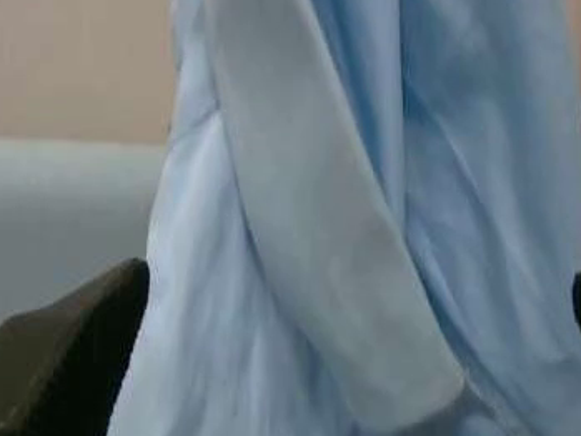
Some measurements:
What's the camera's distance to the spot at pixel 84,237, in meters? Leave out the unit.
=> 0.479
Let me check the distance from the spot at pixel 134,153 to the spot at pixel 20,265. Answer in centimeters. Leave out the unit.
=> 12.0
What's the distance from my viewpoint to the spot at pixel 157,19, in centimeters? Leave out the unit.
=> 63.4
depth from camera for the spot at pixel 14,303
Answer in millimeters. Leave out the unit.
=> 466
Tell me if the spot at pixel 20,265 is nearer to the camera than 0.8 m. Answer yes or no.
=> yes
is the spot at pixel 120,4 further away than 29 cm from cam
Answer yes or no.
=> yes
